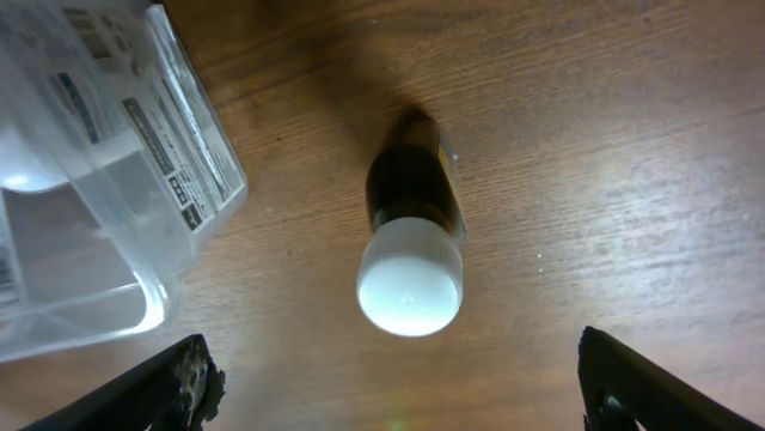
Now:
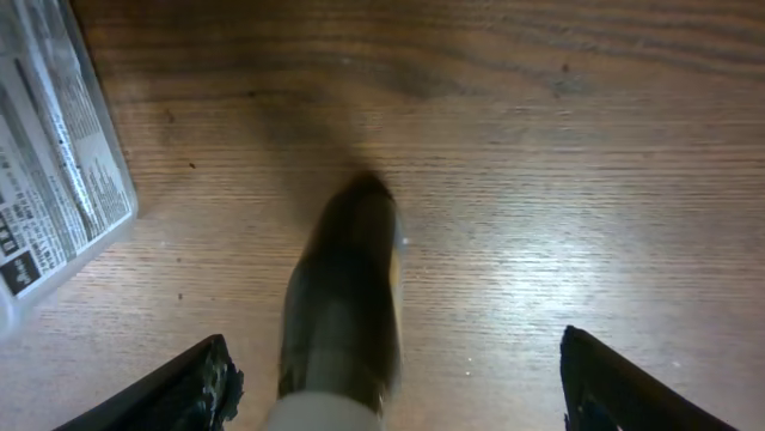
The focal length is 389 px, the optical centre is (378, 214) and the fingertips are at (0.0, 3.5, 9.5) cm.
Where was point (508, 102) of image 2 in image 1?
[508, 13]
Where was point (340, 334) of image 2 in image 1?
[407, 187]
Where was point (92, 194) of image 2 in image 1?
[219, 169]
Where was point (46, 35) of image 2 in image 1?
[173, 63]
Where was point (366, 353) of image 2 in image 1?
[427, 197]
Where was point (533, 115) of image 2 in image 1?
[532, 17]
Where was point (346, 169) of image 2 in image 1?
[393, 108]
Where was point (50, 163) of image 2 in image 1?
[192, 146]
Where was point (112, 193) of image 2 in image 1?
[230, 169]
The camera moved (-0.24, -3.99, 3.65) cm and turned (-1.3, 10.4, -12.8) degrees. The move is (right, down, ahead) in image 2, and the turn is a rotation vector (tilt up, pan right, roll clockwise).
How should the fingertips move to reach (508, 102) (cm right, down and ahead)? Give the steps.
Match in image 1: (508, 13)
Lens distortion: small
With the camera's turn undone = (508, 13) rotated by (1.3, -10.4, 12.8) degrees = (475, 37)
Parallax in y = 37 - 102 = -65 px
Pixels from centre = 37 - 214 = -177 px
Depth = (focal length × move down - pixels from centre × move ahead) / parallax = (389 × (-3.99) - (-177) × 3.65) / (-65) = (-1552.11 - (-646.05)) / (-65) = -906.06 / (-65) = 13.9 cm
Right of the camera = (x - centre x) × depth / focal length = (508 - 378) × 13.9 / 389 = 4.6 cm
Down from the camera = (y - centre y) × depth / focal length = (102 - 214) × 13.9 / 389 = -4.0 cm
From the fingertips = (right, down, depth) - fingertips = (4.6, -4.0, 13.9) - (0.0, 3.5, 9.5) = (4.6, -7.5, 4.4) cm
Between the fingers? no
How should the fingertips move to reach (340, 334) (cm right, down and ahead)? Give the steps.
Match in image 1: (407, 187)
Lens distortion: small
With the camera's turn undone = (407, 187) rotated by (1.3, -10.4, 12.8) degrees = (343, 177)
Parallax in y = 177 - 334 = -157 px
Pixels from centre = 177 - 214 = -37 px
Depth = (focal length × move down - pixels from centre × move ahead) / parallax = (389 × (-3.99) - (-37) × 3.65) / (-157) = (-1552.11 - (-135.05)) / (-157) = -1417.06 / (-157) = 9.0 cm
Right of the camera = (x - centre x) × depth / focal length = (340 - 378) × 9.0 / 389 = -0.9 cm
Down from the camera = (y - centre y) × depth / focal length = (334 - 214) × 9.0 / 389 = 2.8 cm
From the fingertips = (right, down, depth) - fingertips = (-0.9, 2.8, 9.0) - (0.0, 3.5, 9.5) = (-0.9, -0.7, -0.5) cm
Between the fingers? yes
